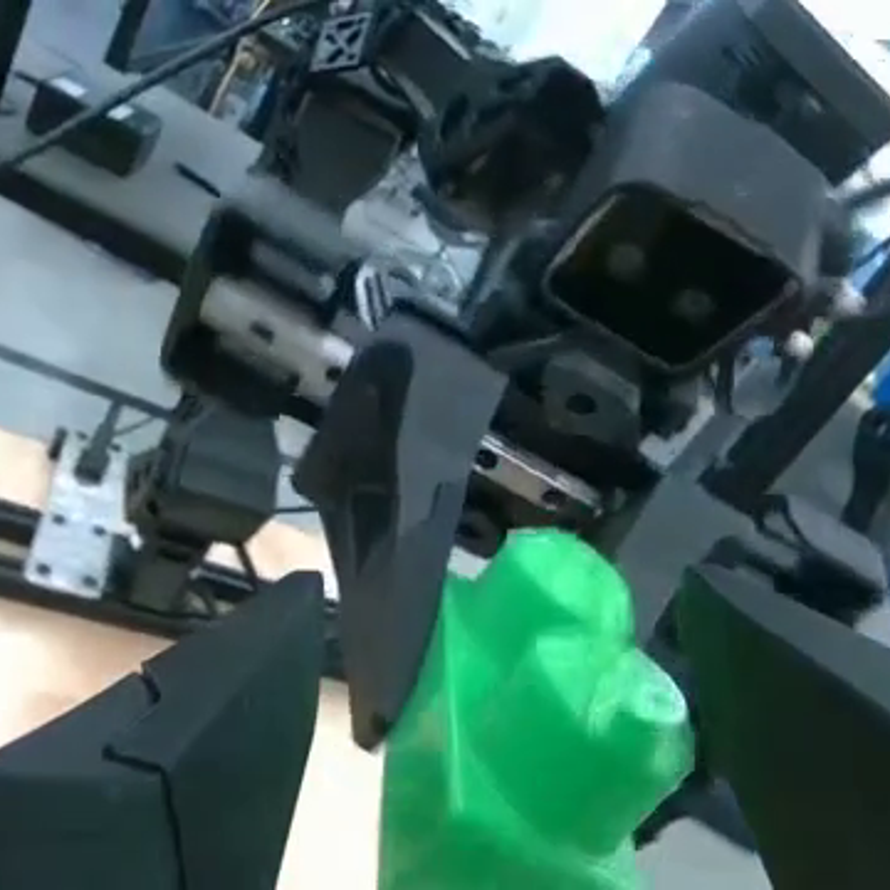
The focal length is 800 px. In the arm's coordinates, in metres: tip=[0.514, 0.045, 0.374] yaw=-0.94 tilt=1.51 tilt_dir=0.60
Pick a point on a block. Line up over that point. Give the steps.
Block: pixel (530, 681)
Where the gripper would land: (420, 705)
Offset right in the image ≈ 0.009 m
Offset up in the image ≈ -0.005 m, ignoring height (the point only appears above the landing spot because of the viewpoint)
Image right, in the arm's axes = (cos(yaw), sin(yaw)) = (cos(-0.94), sin(-0.94)) = (0.590, -0.808)
Image up, in the arm's axes = (-sin(yaw), cos(yaw)) = (0.808, 0.590)
Move = offset right × image right + offset up × image up = 0.009 × (0.590, -0.808) + (-0.005) × (0.808, 0.590) = (0.001, -0.010) m
Target = tip + move = (0.514, 0.045) + (0.001, -0.010) = (0.515, 0.035) m
Distance to move = √(0.001² + (-0.010)²) = 0.010 m
Lined up before the move (within 0.02 m)? 0.010 < 0.02, so yes
